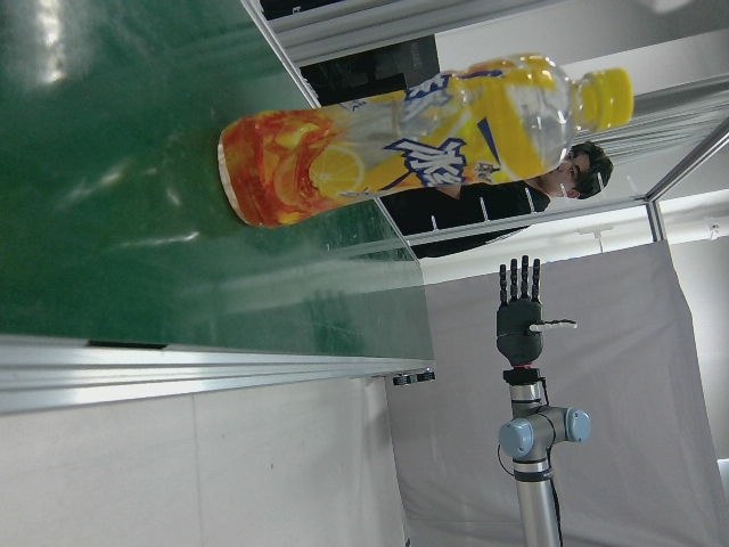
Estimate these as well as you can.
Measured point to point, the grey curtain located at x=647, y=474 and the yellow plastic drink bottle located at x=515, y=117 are 161.1 centimetres apart.
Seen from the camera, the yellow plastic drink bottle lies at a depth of 25.8 centimetres.
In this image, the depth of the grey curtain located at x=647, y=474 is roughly 152.4 centimetres.
